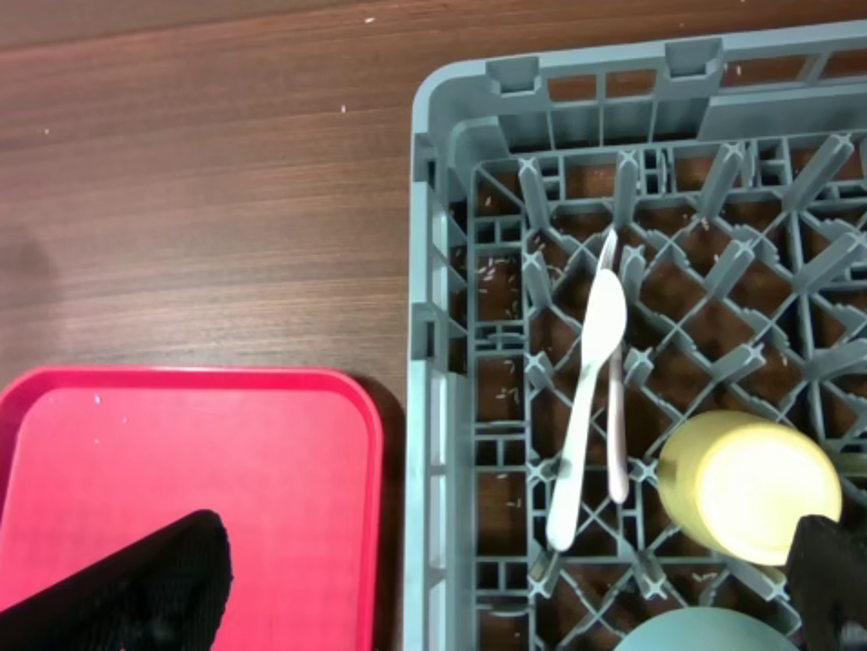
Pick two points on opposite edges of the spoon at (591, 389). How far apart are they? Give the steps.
Physical size ~ 15.3 cm
Edges: (559, 550), (614, 275)
Apparent size = sqrt((614 - 559)**2 + (550 - 275)**2) = 280 px
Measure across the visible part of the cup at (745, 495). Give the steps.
Physical size ~ 5.5 cm
Edges: (727, 552), (770, 422)
Apparent size = sqrt((770 - 727)**2 + (552 - 422)**2) = 137 px
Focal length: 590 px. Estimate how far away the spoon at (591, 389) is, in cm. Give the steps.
Distance = focal length * physical size / apparent size = 590 * 15.3 / 280 = 32.2 cm
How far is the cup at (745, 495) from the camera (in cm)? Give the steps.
Distance = focal length * physical size / apparent size = 590 * 5.5 / 137 = 23.7 cm
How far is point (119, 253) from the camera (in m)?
0.446
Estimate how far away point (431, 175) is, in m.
0.324
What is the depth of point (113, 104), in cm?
47.8
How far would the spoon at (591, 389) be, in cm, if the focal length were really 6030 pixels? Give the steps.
Distance = focal length * physical size / apparent size = 6030 * 15.3 / 280 = 329.5 cm
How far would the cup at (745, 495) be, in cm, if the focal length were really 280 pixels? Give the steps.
Distance = focal length * physical size / apparent size = 280 * 5.5 / 137 = 11.2 cm
